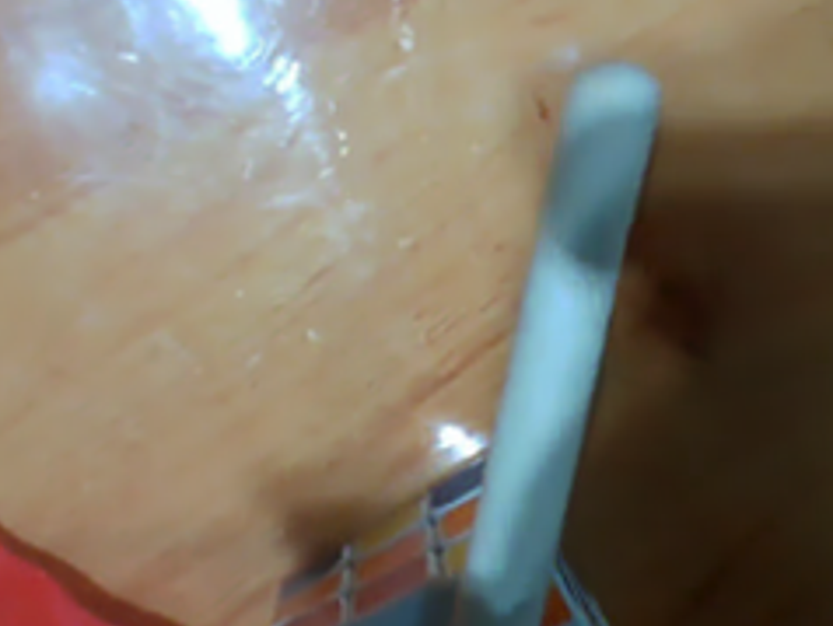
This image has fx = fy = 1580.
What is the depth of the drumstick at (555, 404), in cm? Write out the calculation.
Real span ≈ 1.3 cm
Edges: (504, 393), (586, 412)
Span in the image = √((586 − 504)² + (412 − 393)²) = 84 px
Distance from the camera = focal length × real span ÷ span in the image = 1580 × 1.3 ÷ 84 = 24.5 cm
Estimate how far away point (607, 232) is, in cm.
24.9
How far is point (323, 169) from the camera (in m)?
0.316
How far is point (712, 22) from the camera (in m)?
0.309
